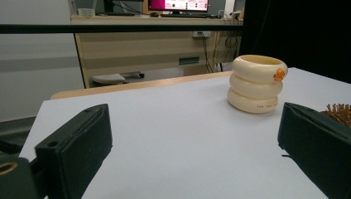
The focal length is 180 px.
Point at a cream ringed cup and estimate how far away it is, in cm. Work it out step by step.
Position in the image: (257, 83)
Edge pixels: (229, 78), (281, 90)
Apparent span = √((281 − 229)² + (90 − 78)²) = 53 px
True span ≈ 10.0 cm
Depth = focal length × true span ÷ apparent span = 180 × 10.0 ÷ 53 = 34.0 cm
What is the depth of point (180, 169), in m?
0.226
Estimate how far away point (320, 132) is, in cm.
6.7
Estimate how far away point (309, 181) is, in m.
0.216
